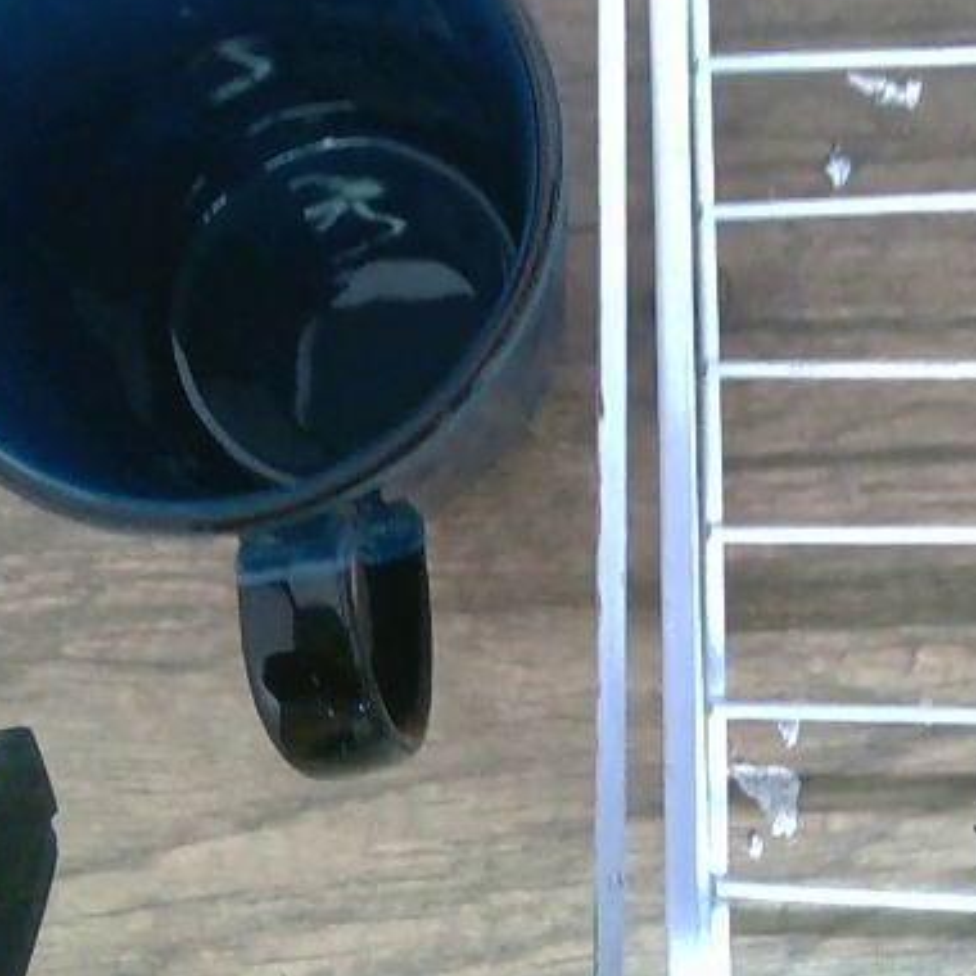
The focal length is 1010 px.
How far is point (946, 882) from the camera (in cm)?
18.2
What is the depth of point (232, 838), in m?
0.19
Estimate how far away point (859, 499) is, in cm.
19.2
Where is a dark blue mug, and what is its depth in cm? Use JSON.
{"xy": [211, 168], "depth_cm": 19.1}
